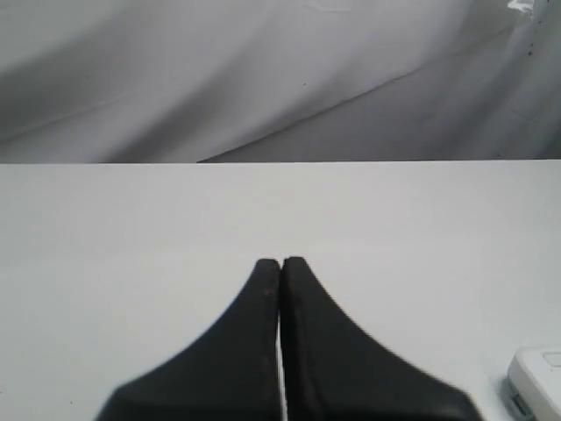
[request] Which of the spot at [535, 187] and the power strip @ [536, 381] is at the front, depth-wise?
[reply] The power strip @ [536, 381]
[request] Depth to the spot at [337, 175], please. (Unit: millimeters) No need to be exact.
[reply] 684 millimeters
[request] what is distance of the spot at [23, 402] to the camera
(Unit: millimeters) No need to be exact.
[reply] 325 millimeters
